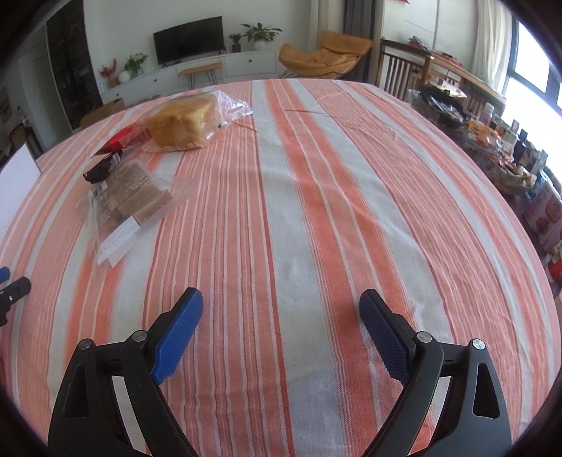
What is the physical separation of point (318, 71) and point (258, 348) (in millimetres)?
1783

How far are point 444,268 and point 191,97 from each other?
29.2cm

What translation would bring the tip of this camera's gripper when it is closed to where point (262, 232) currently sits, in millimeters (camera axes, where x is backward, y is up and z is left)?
(-13, 36, 11)

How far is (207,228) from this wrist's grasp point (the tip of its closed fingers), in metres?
0.066

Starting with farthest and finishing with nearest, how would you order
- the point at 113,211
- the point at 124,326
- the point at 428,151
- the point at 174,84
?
the point at 174,84 > the point at 428,151 > the point at 113,211 > the point at 124,326

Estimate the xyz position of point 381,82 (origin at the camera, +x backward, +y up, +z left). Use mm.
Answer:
(-1524, 1423, -987)

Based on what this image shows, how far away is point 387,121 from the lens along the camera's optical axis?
0.263 meters

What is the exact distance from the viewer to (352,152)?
0.667ft

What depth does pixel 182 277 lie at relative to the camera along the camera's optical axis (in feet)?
0.401

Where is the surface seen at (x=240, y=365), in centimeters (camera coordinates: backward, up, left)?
(-9.2, -6.6, 1.9)

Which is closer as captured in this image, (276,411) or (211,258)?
(276,411)

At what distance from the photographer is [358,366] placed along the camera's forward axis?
0.089 m

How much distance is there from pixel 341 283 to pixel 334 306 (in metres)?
0.015

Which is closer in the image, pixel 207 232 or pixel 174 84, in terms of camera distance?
pixel 207 232

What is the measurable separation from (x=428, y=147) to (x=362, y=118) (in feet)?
0.336

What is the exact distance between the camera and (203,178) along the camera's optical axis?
0.589 feet

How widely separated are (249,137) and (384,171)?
0.146 meters

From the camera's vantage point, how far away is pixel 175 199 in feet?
0.540

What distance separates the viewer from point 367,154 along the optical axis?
201mm

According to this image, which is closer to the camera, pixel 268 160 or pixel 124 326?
pixel 124 326

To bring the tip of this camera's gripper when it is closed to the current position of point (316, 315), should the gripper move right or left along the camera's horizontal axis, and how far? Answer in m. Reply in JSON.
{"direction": "right", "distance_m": 0.019}

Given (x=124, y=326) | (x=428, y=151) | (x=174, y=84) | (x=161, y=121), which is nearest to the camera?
(x=124, y=326)

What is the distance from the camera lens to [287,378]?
0.088 meters

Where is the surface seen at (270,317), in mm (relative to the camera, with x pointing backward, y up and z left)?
(-108, -45, 4)

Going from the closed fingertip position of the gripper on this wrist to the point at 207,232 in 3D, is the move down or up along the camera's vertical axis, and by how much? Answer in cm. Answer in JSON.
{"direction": "up", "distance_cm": 3.6}

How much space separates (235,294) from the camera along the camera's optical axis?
0.116m
